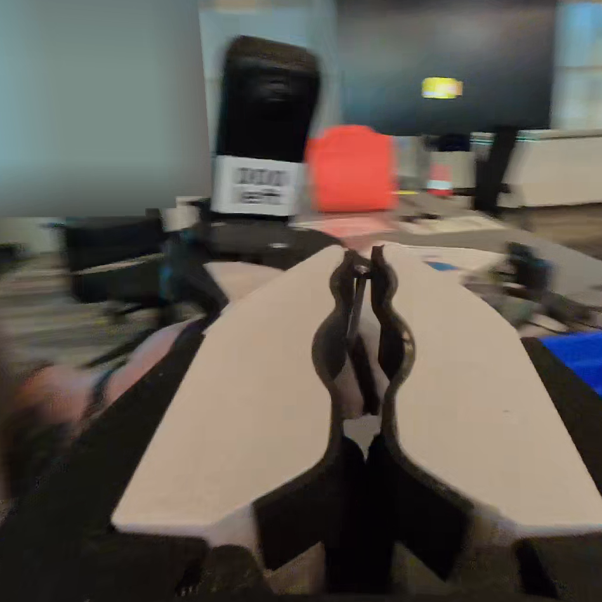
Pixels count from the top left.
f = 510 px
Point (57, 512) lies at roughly 7.0 cm from the camera.
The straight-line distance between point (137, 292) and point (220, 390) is 197.3 cm.
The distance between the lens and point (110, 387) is 30.0 cm.
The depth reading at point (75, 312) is 330.0 cm.
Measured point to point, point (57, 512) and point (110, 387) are 24.3 cm apart.
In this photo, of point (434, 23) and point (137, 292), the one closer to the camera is point (137, 292).
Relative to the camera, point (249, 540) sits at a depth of 6.8 cm.
